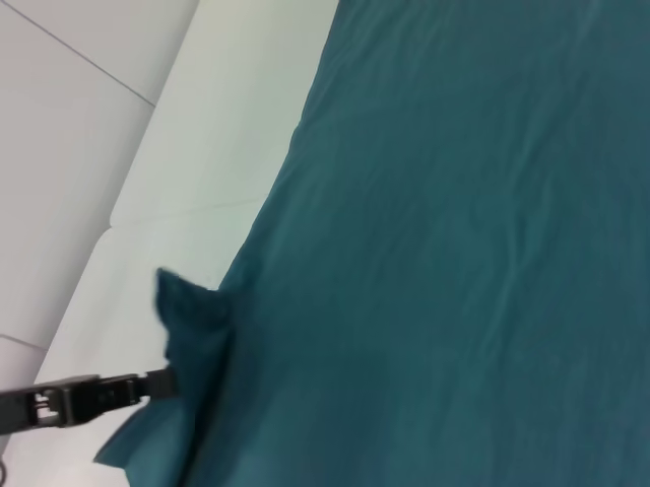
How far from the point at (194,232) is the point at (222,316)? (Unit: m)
~0.155 m
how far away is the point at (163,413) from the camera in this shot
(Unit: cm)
~48.8 cm
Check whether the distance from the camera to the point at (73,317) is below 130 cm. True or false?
true
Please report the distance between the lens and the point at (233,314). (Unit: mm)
~528 mm
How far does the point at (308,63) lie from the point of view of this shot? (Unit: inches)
~25.5 in
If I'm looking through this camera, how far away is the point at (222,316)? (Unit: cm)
~52.9 cm
